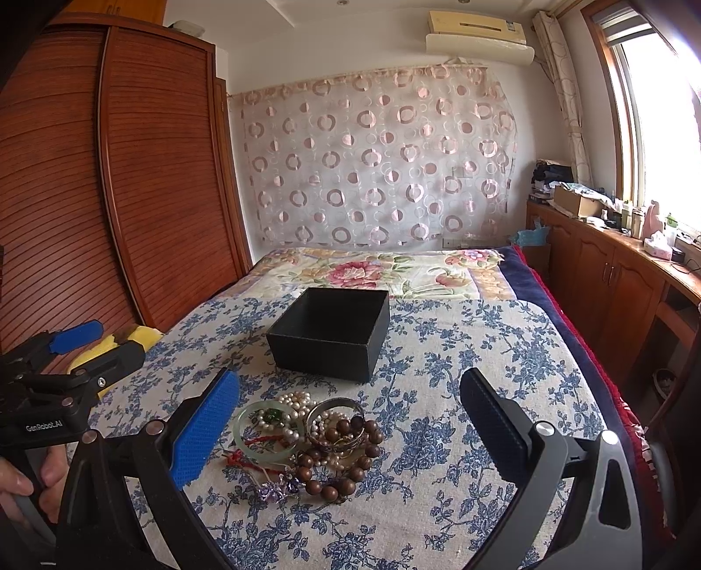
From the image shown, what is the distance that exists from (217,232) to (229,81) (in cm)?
175.1

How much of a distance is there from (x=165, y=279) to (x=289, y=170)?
1.534 m

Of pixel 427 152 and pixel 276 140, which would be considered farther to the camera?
pixel 276 140

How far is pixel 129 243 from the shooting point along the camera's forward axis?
72.5 cm

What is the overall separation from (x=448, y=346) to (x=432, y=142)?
195.9cm

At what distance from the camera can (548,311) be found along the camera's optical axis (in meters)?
0.816

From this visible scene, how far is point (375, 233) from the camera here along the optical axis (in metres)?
2.203

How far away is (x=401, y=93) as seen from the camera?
5.318ft

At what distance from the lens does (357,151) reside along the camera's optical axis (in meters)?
1.912

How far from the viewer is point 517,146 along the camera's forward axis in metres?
1.601

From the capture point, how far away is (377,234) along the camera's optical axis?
7.231 ft

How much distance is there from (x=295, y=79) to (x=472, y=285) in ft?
6.906

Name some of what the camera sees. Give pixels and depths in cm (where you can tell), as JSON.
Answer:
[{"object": "cloth", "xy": [438, 395], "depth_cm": 27.1}, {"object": "metal bangle", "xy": [334, 404]}, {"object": "open black box", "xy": [329, 338]}, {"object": "floral quilt", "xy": [373, 267], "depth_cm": 135.5}, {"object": "brown wooden bead bracelet", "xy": [346, 482]}, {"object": "green jade bangle", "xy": [237, 432]}]

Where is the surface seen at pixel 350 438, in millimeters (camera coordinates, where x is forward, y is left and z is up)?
(224, -1, -131)

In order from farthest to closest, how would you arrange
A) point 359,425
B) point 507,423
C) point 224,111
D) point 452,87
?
point 224,111 > point 452,87 > point 359,425 > point 507,423

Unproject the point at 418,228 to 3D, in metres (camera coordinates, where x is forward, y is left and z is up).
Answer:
(2.116, -0.565, 0.555)

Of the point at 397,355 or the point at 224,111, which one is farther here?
the point at 224,111

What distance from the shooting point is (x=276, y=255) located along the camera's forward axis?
5.032 ft
